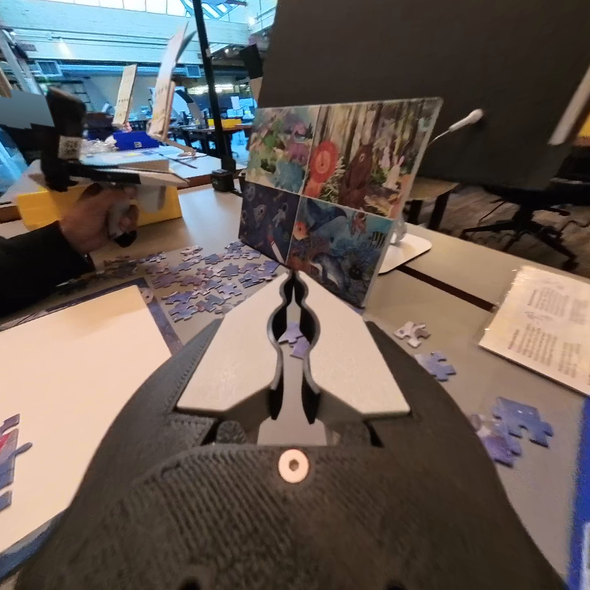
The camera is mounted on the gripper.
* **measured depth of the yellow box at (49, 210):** 47.9 cm
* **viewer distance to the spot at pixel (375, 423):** 6.2 cm
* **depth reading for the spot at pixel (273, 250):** 42.4 cm
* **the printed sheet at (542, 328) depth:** 27.3 cm
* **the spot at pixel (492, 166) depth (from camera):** 23.1 cm
